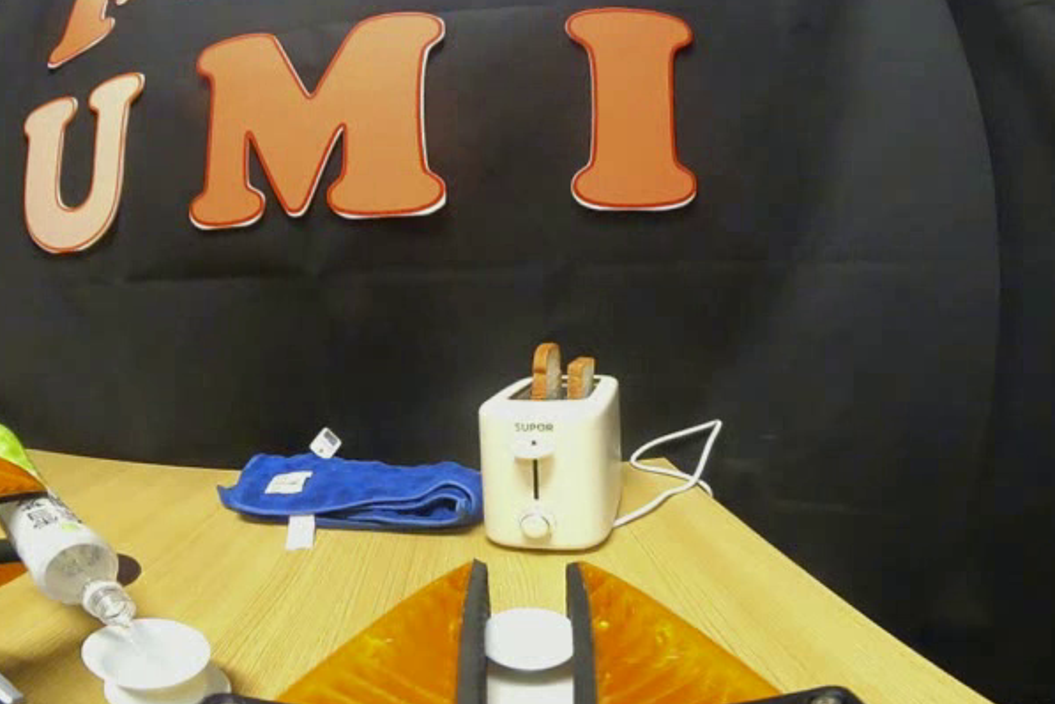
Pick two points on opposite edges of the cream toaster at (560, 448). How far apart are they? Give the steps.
Actual size ≈ 12.6 cm
Opposite edges: (479, 448), (619, 448)
Size in the image = 619 − 479 = 140 px
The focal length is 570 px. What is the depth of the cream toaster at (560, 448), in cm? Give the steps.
Depth = focal length × actual size ÷ size in the image = 570 × 12.6 ÷ 140 = 51.3 cm
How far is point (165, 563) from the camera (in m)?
0.430
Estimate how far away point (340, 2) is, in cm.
65.4
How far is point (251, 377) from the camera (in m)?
0.720
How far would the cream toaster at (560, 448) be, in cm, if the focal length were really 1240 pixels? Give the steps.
Depth = focal length × actual size ÷ size in the image = 1240 × 12.6 ÷ 140 = 111.6 cm
